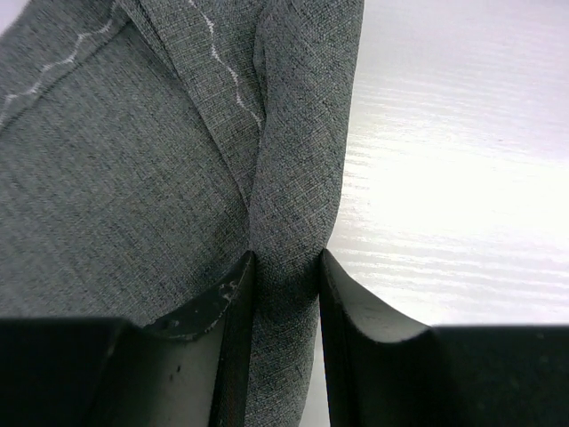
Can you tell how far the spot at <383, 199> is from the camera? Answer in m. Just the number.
0.160

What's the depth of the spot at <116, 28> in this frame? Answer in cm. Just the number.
16.7

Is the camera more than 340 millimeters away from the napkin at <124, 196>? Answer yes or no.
no

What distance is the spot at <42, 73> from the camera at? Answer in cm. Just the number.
16.8

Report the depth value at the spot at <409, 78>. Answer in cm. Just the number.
16.1

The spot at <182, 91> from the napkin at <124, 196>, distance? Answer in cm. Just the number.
5.7

